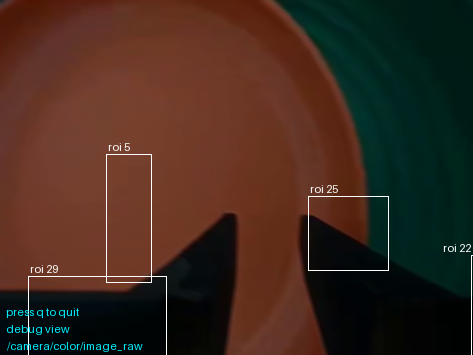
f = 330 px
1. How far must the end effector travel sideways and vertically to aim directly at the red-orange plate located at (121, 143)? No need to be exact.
Left by 3 inches, up by 1 inch.
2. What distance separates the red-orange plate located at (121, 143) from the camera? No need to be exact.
6 inches.
